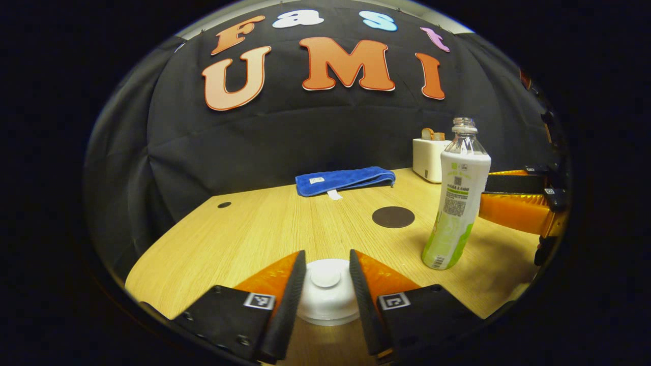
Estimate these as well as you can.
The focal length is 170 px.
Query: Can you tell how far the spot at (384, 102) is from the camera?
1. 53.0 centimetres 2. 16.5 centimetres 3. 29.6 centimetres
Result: 1
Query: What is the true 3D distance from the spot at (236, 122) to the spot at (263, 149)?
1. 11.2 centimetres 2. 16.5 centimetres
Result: 2
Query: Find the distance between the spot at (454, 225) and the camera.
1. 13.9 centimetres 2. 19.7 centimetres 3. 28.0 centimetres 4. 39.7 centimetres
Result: 1
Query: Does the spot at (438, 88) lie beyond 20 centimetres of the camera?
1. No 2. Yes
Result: 2
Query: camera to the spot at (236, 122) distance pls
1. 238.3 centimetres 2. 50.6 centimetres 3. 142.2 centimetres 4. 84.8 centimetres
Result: 2
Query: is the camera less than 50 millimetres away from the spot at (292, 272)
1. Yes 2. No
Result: 2
